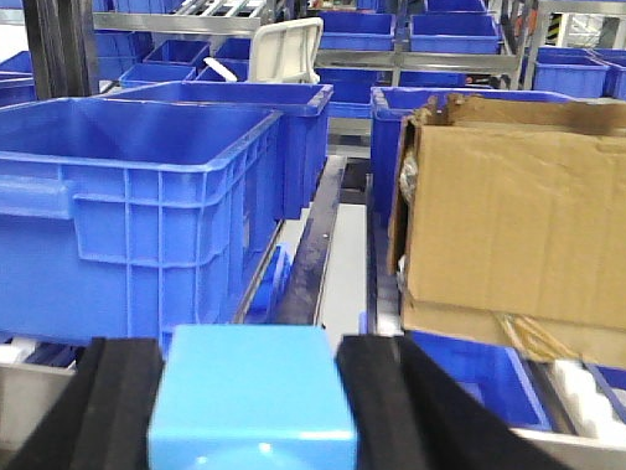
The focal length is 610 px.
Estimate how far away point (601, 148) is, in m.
0.469
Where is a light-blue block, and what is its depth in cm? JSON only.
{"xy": [253, 433], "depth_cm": 9.0}
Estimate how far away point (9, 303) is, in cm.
51.0
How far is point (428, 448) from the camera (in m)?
0.089
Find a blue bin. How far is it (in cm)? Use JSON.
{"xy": [86, 218], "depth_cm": 47.0}
